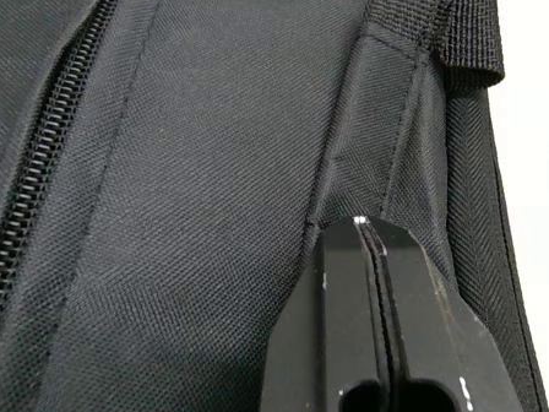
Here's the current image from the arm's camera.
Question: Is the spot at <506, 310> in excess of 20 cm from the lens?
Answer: no

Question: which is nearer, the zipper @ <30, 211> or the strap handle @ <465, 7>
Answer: the zipper

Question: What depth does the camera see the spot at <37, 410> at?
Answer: 7.6 cm

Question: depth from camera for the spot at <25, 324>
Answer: 7.8 cm

